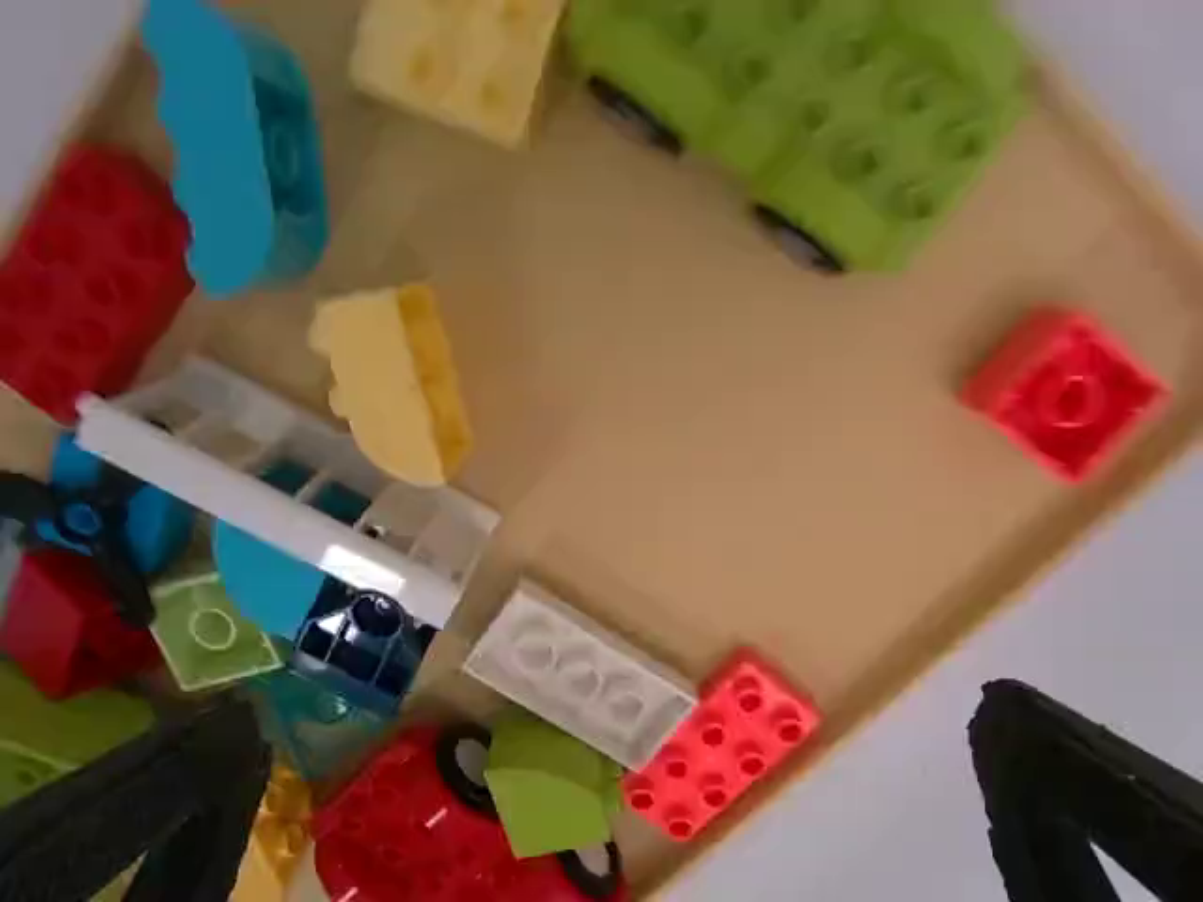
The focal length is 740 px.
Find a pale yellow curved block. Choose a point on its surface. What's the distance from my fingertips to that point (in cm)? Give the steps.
Where the fingertips would meet: pixel (621, 724), depth ≈ 9.5 cm
Pale yellow curved block: pixel (397, 380), depth ≈ 17.3 cm
Forward = object depth - fingertip depth = 17.3 - 9.5 = 7.8 cm
Right of the fingertips ≈ -5.2 cm
Down from the fingertips ≈ -5.3 cm
Total distance = √(forward² + right² + down²) = √(7.8² + (-5.2)² + (-5.3)²) = 10.8 cm
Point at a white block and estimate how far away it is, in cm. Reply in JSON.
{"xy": [581, 671], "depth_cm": 21.0}
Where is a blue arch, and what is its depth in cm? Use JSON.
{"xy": [241, 149], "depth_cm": 15.6}
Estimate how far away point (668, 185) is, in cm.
18.4
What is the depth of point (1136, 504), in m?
0.209
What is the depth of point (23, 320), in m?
0.179
